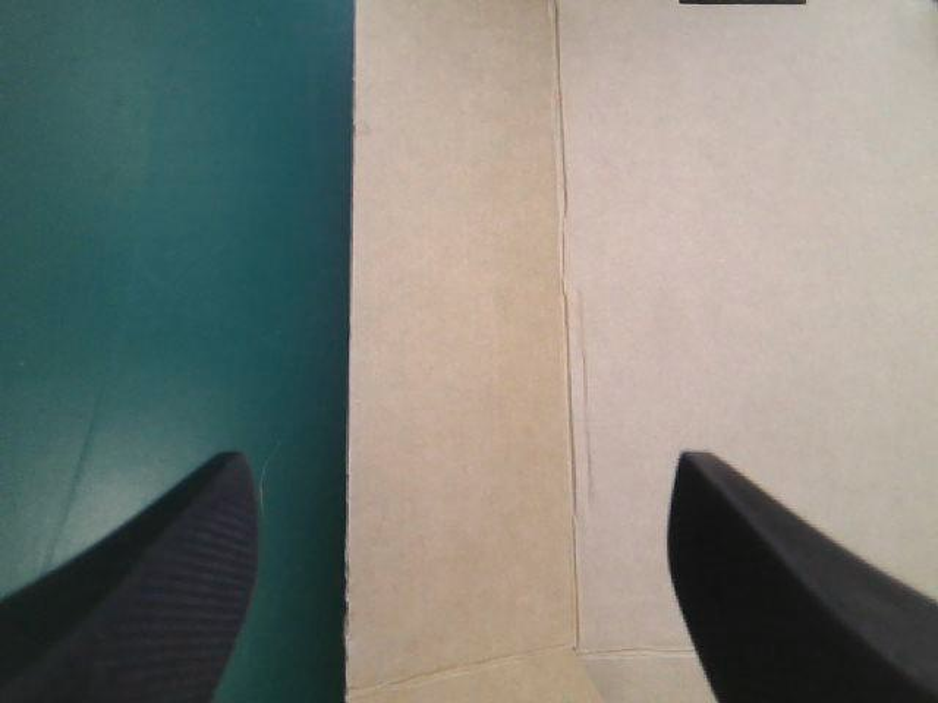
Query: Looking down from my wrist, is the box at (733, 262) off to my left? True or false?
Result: False.
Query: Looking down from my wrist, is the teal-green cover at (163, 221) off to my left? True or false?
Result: True.
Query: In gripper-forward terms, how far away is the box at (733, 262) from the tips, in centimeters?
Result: Around 20.7 cm.
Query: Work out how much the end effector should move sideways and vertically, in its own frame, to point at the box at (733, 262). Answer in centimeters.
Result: Right 12.0 cm, then down 2.0 cm.
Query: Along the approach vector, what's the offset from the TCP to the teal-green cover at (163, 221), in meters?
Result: Around 0.206 m.
